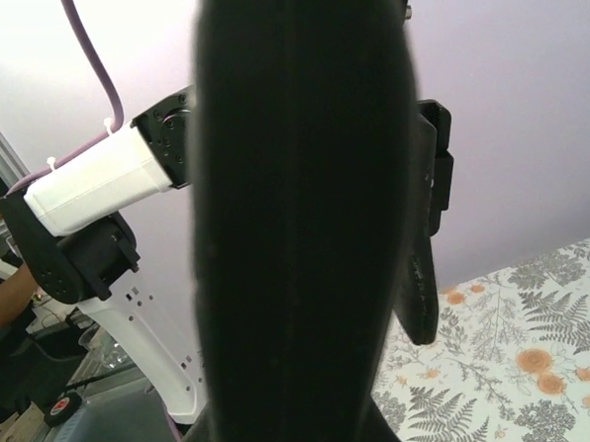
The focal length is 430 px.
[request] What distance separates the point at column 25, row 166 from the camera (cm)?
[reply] roughly 74 centimetres
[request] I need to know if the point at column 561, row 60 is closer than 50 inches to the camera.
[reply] yes
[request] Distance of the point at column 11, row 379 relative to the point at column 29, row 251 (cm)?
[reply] roughly 337 centimetres
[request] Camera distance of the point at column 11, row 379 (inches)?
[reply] roughly 119 inches
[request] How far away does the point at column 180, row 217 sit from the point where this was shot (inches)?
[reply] roughly 30 inches
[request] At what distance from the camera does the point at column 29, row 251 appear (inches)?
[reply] roughly 16 inches
